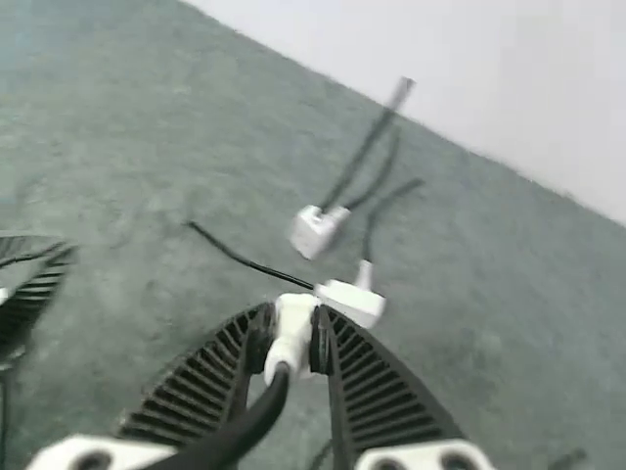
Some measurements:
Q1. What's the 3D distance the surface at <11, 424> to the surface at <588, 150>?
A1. Approximately 22.3 inches.

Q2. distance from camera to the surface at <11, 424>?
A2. The depth is 12.0 inches.

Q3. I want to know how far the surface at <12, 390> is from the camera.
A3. Approximately 12.4 inches.

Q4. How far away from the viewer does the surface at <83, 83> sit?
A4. That's 17.7 inches.

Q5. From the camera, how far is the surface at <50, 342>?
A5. Approximately 13.2 inches.

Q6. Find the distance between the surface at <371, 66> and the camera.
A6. It's roughly 19.4 inches from the lens.

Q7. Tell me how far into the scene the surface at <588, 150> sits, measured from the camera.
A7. Looks like 18.3 inches.

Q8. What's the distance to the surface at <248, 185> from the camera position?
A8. Estimated at 17.1 inches.

